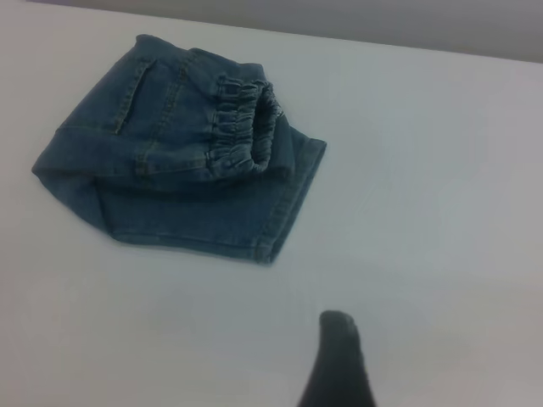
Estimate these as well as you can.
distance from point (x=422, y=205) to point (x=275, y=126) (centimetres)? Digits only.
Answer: 18.4
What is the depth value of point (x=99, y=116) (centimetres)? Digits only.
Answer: 57.9
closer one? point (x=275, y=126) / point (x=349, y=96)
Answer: point (x=275, y=126)
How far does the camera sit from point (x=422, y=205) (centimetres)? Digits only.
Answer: 56.7
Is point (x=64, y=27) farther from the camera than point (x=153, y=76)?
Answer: yes
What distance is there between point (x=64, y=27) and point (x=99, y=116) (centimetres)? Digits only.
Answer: 28.2
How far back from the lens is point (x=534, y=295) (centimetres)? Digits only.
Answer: 50.0
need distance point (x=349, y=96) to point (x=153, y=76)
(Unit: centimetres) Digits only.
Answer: 25.3
